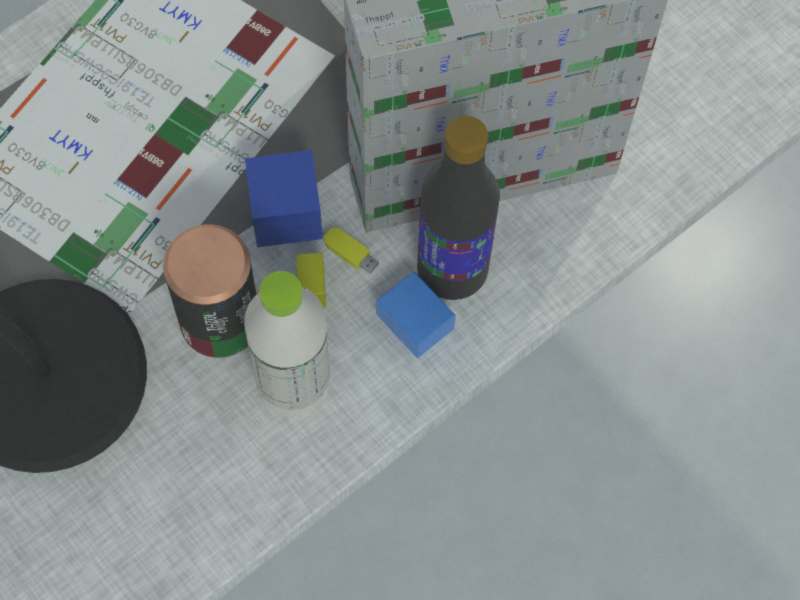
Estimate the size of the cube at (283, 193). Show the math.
Actual span ≈ 7.5 cm
Edge pixels: (278, 154), (290, 242)
Apparent span = √((290 − 278)² + (242 − 154)²) = 89 px
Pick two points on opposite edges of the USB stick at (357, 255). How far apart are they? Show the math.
Actual span ≈ 5.1 cm
Edge pixels: (326, 233), (375, 268)
Apparent span = √((375 − 326)² + (268 − 233)²) = 60 px
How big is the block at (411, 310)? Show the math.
Actual span ≈ 5.7 cm
Edge pixels: (392, 288), (439, 340)
Apparent span = √((439 − 392)² + (340 − 288)²) = 70 px
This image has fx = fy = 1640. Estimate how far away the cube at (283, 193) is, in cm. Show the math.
Depth = focal length × actual span / apparent span = 1640 × 7.5 / 89 = 138.2 cm
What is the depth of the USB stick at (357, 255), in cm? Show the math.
Depth = focal length × actual span / apparent span = 1640 × 5.1 / 60 = 139.4 cm
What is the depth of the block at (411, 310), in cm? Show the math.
Depth = focal length × actual span / apparent span = 1640 × 5.7 / 70 = 133.5 cm
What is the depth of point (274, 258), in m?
1.371
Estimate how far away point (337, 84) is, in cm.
143.5
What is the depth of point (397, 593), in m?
1.891
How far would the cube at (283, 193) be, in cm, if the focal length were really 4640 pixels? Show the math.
Depth = focal length × actual span / apparent span = 4640 × 7.5 / 89 = 391.0 cm
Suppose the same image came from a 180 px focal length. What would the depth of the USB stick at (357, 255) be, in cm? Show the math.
Depth = focal length × actual span / apparent span = 180 × 5.1 / 60 = 15.3 cm
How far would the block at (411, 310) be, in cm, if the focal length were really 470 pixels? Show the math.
Depth = focal length × actual span / apparent span = 470 × 5.7 / 70 = 38.3 cm
